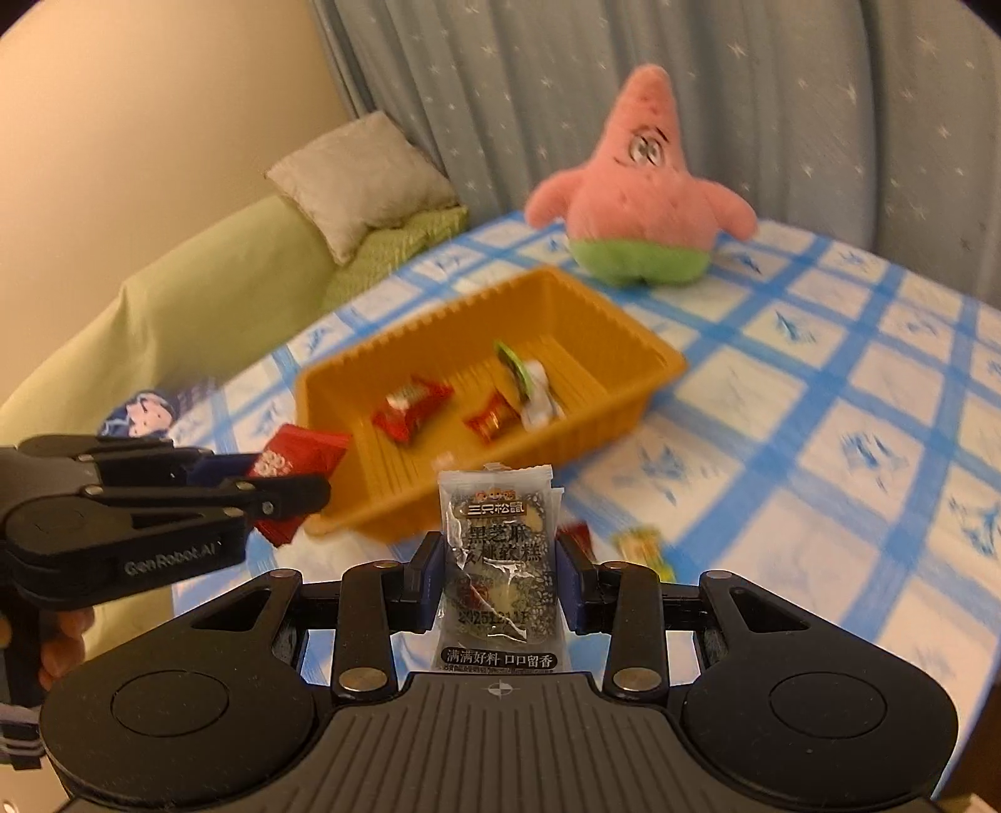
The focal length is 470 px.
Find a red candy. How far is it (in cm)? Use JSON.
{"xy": [411, 404], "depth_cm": 39.5}
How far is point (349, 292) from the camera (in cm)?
113.8
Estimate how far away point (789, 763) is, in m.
0.04
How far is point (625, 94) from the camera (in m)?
0.39
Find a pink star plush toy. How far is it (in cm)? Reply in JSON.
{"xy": [641, 221], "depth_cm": 40.6}
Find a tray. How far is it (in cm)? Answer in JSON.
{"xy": [606, 365], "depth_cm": 38.1}
